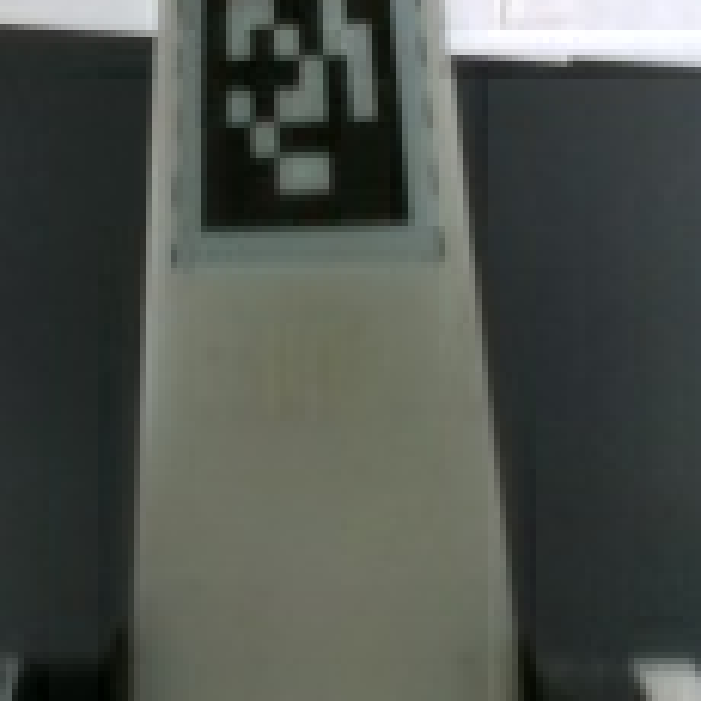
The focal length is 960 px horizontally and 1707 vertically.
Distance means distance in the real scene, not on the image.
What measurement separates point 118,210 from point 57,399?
0.05m

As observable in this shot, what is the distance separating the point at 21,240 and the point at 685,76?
18.8cm

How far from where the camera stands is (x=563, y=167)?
0.27 meters

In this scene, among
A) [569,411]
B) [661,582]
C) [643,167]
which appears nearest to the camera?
[643,167]

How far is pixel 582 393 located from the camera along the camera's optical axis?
1.003ft

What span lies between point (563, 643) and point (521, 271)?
0.10 meters

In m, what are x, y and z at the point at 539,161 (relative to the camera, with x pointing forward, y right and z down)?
(0.271, 0.052, -0.030)

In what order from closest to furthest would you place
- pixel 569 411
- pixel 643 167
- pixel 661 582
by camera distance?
pixel 643 167 < pixel 569 411 < pixel 661 582

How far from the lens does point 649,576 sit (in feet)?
1.11

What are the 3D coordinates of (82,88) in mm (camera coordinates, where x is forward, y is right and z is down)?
(260, -74, -41)

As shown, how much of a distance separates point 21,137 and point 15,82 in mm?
11

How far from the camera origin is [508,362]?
0.984 feet

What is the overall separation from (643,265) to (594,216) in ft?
0.06

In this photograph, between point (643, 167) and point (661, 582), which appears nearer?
point (643, 167)

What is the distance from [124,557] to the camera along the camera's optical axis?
336 millimetres

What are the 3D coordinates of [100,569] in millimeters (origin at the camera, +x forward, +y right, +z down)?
(339, -88, 44)

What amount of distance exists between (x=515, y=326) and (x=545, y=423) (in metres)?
0.03

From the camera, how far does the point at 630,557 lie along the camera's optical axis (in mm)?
336

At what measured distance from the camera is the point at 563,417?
31.0 cm

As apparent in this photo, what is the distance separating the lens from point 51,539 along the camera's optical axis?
33.2 cm

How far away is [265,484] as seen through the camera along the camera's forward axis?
82 millimetres
